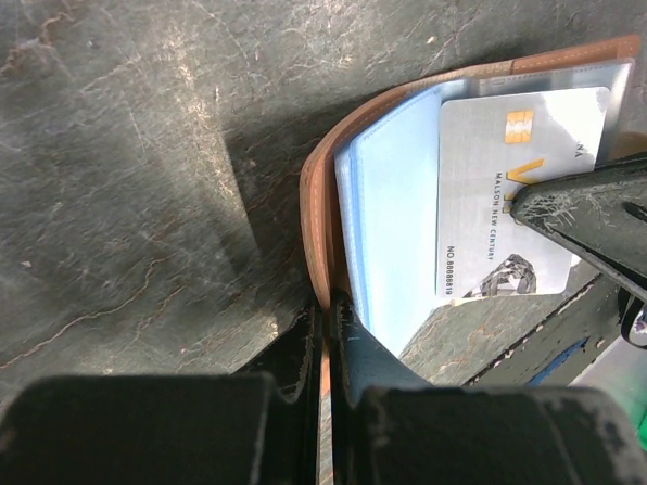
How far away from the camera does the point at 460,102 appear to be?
138mm

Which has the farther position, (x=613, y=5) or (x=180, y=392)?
(x=613, y=5)

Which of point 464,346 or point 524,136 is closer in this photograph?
point 524,136

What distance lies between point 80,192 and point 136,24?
38 millimetres

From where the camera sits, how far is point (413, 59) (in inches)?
5.24

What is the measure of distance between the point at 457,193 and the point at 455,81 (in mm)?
38

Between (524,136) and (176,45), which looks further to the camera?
(524,136)

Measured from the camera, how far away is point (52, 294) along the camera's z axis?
0.10 metres

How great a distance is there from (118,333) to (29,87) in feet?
0.21

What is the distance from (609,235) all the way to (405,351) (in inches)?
3.86

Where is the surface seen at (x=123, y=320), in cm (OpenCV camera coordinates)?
(-5.4, 2.1, 11.5)

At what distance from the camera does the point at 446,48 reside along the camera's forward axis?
13.9 cm

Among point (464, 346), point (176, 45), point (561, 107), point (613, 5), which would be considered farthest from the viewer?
point (464, 346)

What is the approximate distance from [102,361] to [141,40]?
83 millimetres

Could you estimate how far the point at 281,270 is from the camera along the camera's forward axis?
0.455 ft

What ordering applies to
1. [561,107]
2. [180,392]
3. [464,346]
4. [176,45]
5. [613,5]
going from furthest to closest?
1. [464,346]
2. [613,5]
3. [561,107]
4. [176,45]
5. [180,392]

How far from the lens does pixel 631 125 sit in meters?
0.24

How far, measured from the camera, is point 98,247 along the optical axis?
104 mm

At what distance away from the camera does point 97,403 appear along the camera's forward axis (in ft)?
0.11

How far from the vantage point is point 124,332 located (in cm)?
11.7

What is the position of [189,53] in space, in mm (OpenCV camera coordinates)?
(-30, -43, 97)

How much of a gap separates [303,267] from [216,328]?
34mm

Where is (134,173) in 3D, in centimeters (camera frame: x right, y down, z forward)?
(-4.5, -1.6, 10.1)
